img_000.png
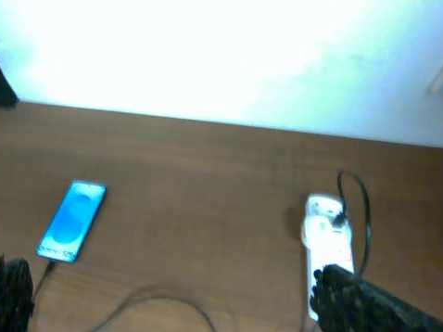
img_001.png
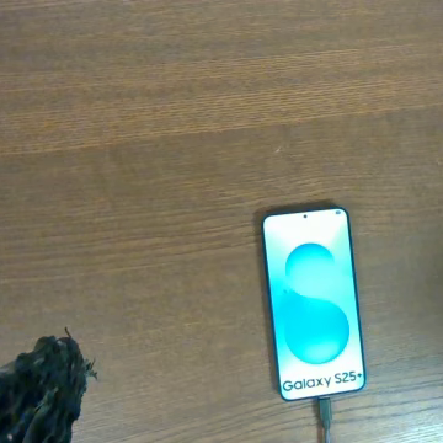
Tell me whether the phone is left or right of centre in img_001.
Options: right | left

right

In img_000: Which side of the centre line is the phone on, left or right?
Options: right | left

left

